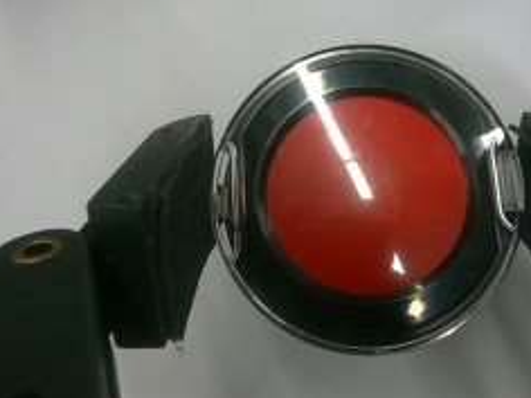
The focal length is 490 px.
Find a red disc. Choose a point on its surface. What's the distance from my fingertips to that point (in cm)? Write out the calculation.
Where the fingertips would meet: pixel (368, 188), depth: about 11.2 cm
Red disc: pixel (365, 199), depth: about 8.4 cm
Forward = object depth - fingertip depth = 8.4 - 11.2 = -2.8 cm
Right of the fingertips: about -0.3 cm
Down from the fingertips: about 0.0 cm
Total distance = sqrt(forward^2 + right^2 + down^2) = sqrt((-2.8)^2 + (-0.3)^2 + 0.0^2) = 2.8 cm
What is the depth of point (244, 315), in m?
0.130
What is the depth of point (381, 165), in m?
0.086
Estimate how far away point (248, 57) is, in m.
0.159
